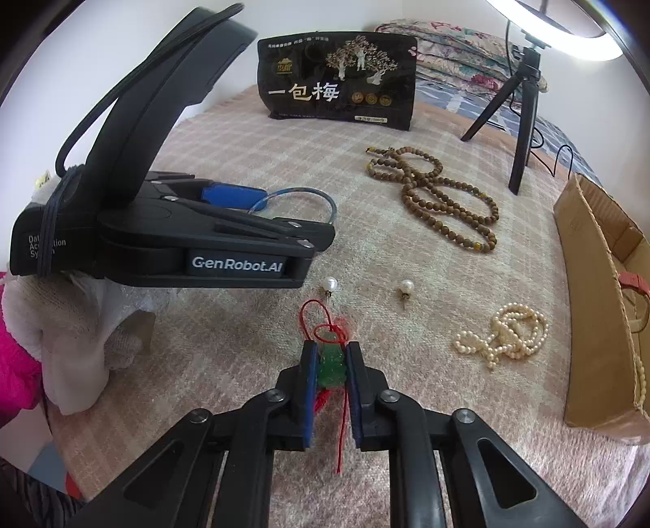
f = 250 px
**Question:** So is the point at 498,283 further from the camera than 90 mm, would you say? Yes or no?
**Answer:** yes

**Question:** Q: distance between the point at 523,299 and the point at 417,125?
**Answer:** approximately 309 mm

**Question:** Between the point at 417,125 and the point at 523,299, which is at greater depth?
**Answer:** the point at 417,125

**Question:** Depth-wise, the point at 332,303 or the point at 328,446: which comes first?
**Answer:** the point at 328,446

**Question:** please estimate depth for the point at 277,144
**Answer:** approximately 266 mm

